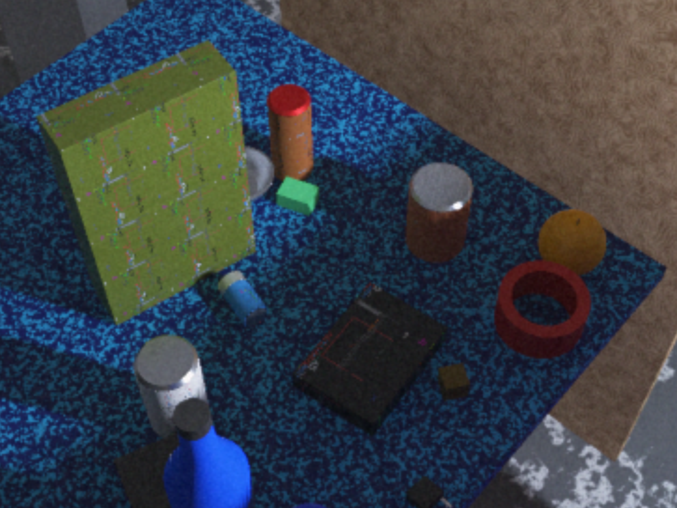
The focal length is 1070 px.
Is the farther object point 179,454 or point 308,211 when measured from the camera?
point 308,211

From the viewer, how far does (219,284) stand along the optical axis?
4.159ft

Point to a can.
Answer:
[437,211]

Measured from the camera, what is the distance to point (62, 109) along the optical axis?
104.3 cm

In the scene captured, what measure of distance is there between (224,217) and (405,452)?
0.34 metres

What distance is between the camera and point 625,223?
1.62m

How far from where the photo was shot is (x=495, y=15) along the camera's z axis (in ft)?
5.03

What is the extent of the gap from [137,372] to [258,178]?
0.38m

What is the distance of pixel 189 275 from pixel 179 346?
0.19m

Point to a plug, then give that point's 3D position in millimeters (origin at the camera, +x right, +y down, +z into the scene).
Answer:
(426, 497), at (92, 256, 1120)

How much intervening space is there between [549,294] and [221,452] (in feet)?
1.72

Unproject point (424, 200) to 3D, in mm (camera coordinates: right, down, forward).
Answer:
(99, -61, 1230)

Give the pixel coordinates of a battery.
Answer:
[243,299]

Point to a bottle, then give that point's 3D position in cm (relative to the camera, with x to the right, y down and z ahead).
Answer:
(211,499), at (-10.9, 21.1, 92.2)

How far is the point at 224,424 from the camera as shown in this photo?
1186 millimetres

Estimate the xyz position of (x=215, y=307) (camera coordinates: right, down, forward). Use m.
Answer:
(-0.147, 0.064, 1.277)

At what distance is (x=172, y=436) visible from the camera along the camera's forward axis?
1.13m

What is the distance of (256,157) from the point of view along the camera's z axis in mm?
1385

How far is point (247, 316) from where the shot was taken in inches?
48.71
